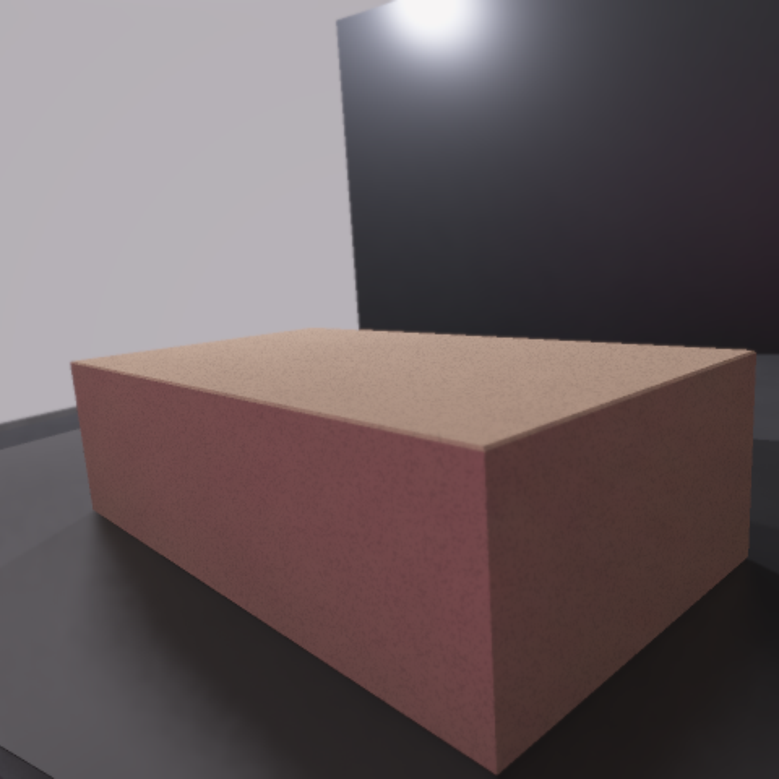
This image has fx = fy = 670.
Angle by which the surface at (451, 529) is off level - 90 degrees
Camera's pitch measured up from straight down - 79 degrees
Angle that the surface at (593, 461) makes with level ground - 90 degrees
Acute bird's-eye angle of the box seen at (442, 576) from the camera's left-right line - 48 degrees
